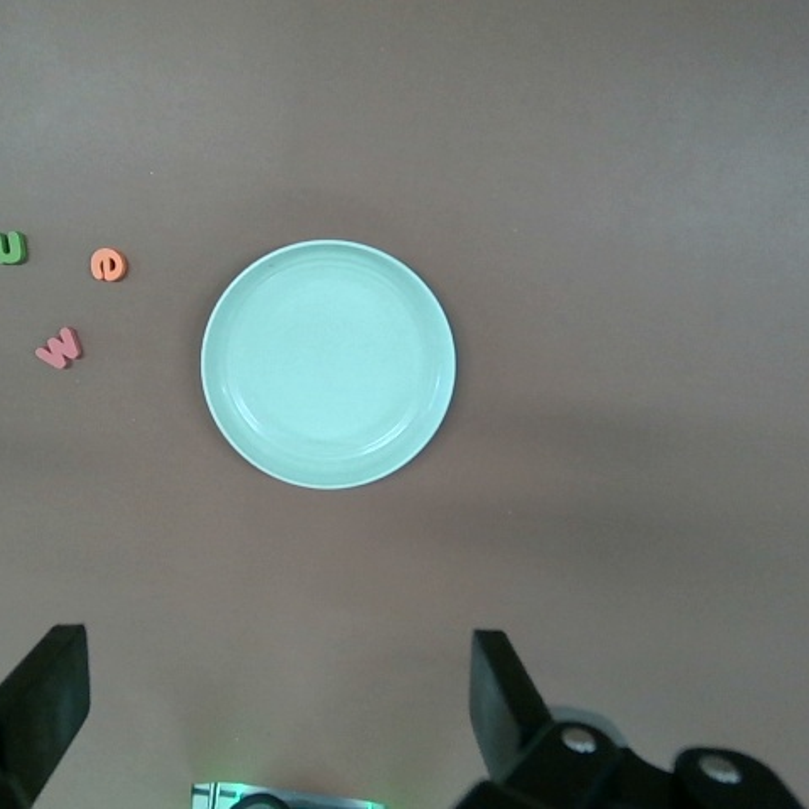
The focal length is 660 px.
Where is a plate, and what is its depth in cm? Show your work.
Pixel: (330, 348)
Edge pixels: (201, 363), (455, 363)
Size in pixels = 455 - 201 = 254 px
Actual size ≈ 19.8 cm
Depth = focal length * actual size / size in pixels = 660 * 19.8 / 254 = 51.4 cm
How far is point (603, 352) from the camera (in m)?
0.528
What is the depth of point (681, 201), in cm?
49.7
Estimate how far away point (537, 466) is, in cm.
55.3
